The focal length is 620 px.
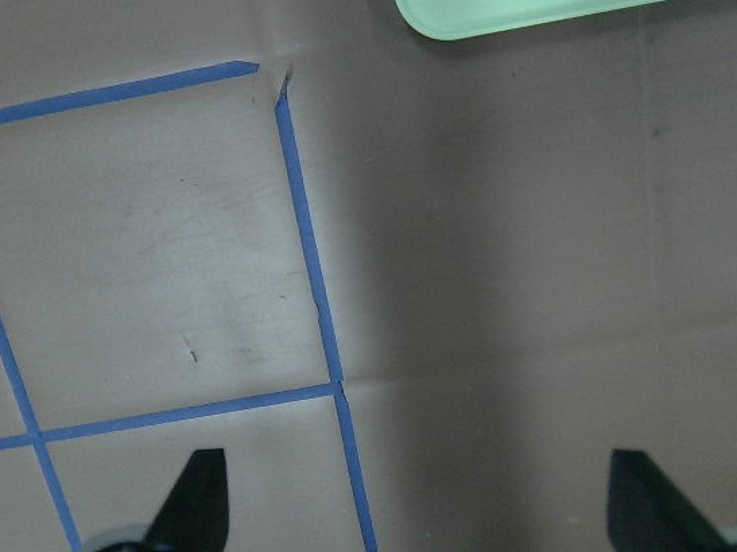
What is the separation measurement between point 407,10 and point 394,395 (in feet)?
0.895

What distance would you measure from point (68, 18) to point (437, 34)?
0.788 feet

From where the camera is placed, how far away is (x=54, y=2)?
39.7 centimetres

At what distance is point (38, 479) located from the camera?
1.619 feet

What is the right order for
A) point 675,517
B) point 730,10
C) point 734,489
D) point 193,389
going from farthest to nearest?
point 734,489 → point 193,389 → point 730,10 → point 675,517

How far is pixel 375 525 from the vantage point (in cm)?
51.0

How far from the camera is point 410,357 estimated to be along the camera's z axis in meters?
0.469

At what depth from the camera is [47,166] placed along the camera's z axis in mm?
425

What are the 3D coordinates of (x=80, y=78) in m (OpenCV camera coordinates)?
(-0.192, -0.132, 0.410)

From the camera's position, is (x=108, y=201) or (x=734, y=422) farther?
(x=734, y=422)

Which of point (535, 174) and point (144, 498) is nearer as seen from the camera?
point (535, 174)

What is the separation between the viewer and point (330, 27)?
0.404 meters

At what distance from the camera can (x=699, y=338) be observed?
0.468 m

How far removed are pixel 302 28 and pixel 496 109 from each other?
139 mm

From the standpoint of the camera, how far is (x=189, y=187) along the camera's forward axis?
1.412 ft

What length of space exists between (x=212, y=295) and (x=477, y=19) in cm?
26.2

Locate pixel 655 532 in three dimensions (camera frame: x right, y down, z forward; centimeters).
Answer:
(5.6, 5.0, 12.4)

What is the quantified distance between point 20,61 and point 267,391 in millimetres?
285

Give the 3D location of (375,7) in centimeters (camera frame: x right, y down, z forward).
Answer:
(0.4, -17.4, 40.1)

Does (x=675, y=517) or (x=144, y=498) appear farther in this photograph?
(x=144, y=498)

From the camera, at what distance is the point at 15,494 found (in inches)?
19.57

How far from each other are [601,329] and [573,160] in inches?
4.99

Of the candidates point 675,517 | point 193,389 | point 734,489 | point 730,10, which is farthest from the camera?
point 734,489
